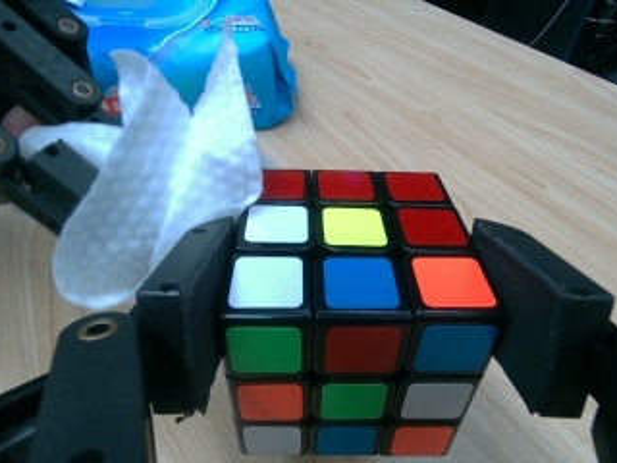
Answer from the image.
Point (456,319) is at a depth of 7.8 cm.
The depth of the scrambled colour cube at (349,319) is 7.7 cm.
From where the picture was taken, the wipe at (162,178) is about 10.1 cm away.
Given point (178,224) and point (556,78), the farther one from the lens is point (556,78).
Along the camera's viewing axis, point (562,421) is 16.9 cm out.
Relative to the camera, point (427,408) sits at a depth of 9.2 cm.
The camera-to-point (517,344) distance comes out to 7.8 cm.
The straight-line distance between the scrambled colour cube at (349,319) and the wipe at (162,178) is 5.7 cm.
